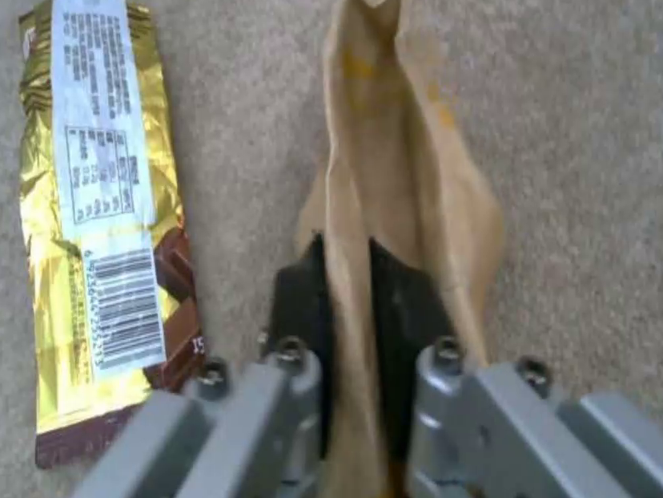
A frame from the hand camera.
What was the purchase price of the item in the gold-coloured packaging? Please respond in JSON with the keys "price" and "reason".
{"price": null, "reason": "The purchase price cannot be determined from the photograph."}
Relative to point (488, 204), how far back does point (642, 281) sit (centimeters)?
Approximately 3.8 cm.
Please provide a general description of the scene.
A two-fingered gripper with grey linkages and black fingertips is positioned at a brown, paper-like object on a greyish-brown surface. To the left lies a shiny gold package bearing a white label with printed text and a barcode, along with a picture of brown chocolate pieces.
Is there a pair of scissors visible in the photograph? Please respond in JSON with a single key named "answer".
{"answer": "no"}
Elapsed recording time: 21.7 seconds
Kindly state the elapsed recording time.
It is 21.7 seconds.
